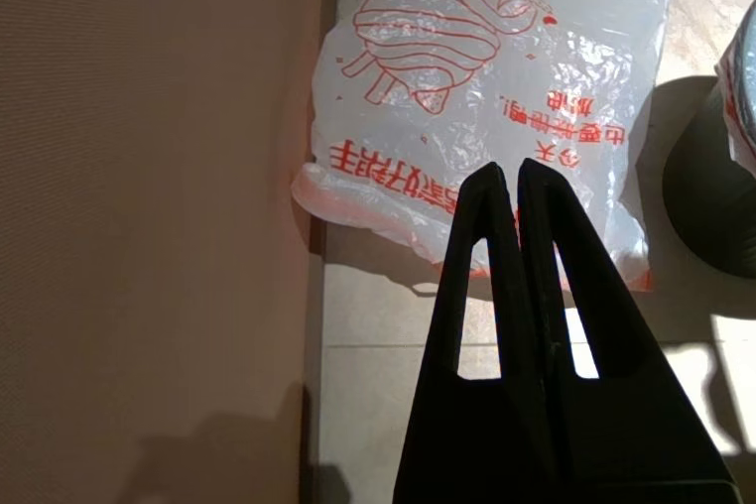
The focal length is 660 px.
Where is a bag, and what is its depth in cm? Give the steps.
Position in the image: (487, 63)
Edge pixels: (316, 66), (644, 104)
Apparent size = √((644 − 316)² + (104 − 66)²) = 330 px
Physical size ≈ 36.2 cm
Depth = focal length × physical size / apparent size = 660 × 36.2 / 330 = 72.4 cm
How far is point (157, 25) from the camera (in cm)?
32.8
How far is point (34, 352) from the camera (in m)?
0.240
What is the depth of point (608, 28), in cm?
75.4
